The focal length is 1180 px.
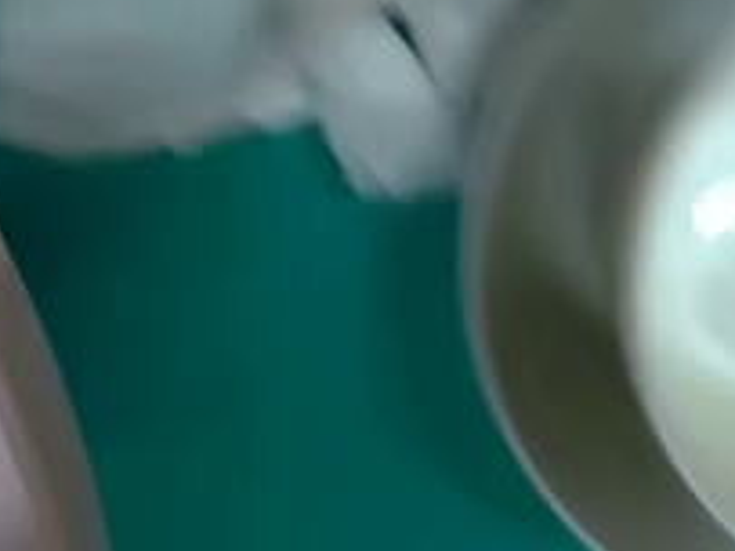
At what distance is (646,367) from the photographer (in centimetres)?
14.0

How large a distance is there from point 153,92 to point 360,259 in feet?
0.164

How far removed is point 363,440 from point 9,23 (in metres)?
0.104

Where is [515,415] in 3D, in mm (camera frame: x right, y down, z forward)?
(21, 21, 183)

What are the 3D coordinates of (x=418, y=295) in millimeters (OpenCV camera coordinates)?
(8, 4, 229)

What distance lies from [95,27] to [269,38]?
0.033m

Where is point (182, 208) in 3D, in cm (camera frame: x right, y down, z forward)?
(-3.6, -1.3, 22.9)

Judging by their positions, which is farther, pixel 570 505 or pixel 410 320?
pixel 410 320

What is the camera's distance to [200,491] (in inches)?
9.18

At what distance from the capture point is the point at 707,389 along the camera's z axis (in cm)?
22.1

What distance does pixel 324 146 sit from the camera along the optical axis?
0.227m

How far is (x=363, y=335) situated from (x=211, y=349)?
0.030 m

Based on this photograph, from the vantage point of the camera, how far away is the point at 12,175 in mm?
228

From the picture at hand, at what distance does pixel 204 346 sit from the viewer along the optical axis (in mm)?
231

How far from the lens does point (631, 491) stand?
0.602ft

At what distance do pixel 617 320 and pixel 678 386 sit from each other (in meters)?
0.053

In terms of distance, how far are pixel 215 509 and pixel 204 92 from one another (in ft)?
0.269

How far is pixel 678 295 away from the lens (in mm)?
222

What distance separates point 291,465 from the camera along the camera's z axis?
0.762 feet
